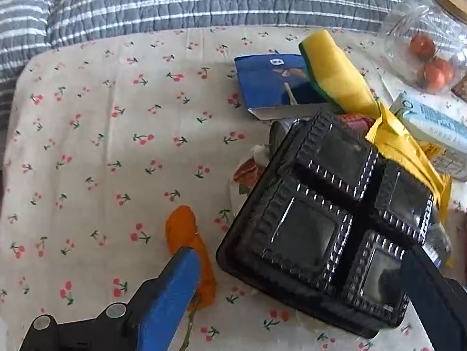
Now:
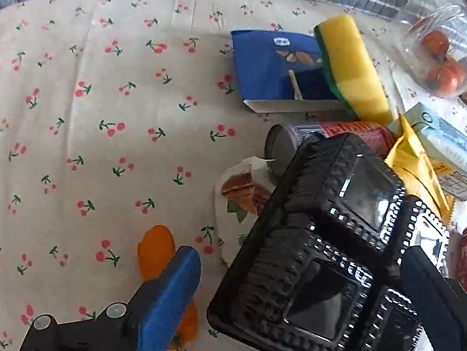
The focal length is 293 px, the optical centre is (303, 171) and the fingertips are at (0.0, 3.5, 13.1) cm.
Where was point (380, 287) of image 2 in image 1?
[363, 231]
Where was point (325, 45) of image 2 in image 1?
[307, 54]
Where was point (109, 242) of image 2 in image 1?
[141, 225]
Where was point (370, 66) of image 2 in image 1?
[348, 67]
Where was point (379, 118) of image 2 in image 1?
[364, 111]
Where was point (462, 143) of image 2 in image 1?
[447, 123]
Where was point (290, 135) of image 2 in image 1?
[283, 126]
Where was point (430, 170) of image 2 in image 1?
[418, 150]
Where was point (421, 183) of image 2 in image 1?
[404, 156]
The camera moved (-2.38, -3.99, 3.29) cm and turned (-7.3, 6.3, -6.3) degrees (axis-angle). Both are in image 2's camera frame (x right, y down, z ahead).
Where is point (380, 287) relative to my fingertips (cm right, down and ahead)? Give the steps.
Same point in image 1: (363, 231)
Lens distortion: too large to triangulate
Estimated depth ≈ 12.0 cm
Right of the camera ≈ 3.4 cm
Down from the camera ≈ 5.2 cm
Offset = (right, down, depth) - fingertips = (3.4, 5.2, 12.0) - (0.0, 3.5, 13.1) = (3.4, 1.7, -1.1) cm
Is that point where the fingertips would close? maybe
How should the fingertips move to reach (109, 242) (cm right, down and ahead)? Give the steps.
Same point in image 1: (141, 225)
Lens distortion: too large to triangulate
Estimated depth ≈ 14.1 cm
Right of the camera ≈ -11.4 cm
Down from the camera ≈ 4.1 cm
Offset = (right, down, depth) - fingertips = (-11.4, 4.1, 14.1) - (0.0, 3.5, 13.1) = (-11.4, 0.6, 1.0) cm
Is that point where the fingertips would close? no
